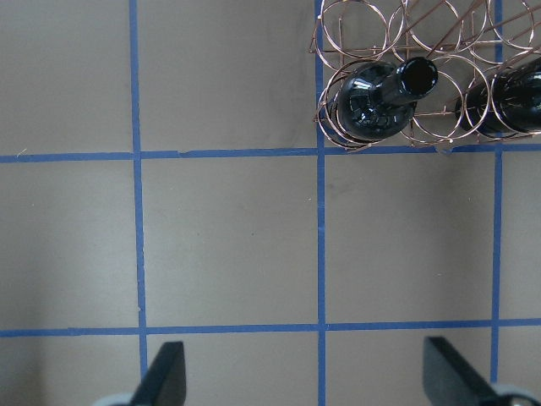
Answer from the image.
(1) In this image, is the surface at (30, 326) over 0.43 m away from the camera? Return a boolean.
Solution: True
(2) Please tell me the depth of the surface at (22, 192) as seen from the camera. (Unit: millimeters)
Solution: Approximately 524 mm.
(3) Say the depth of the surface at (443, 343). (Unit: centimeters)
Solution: 14 cm from the camera.
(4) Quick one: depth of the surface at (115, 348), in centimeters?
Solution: I'd estimate 54 cm.
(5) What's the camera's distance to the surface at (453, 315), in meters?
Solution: 0.54 m, roughly.
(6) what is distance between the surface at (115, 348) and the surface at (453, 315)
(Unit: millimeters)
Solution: Close to 468 mm.
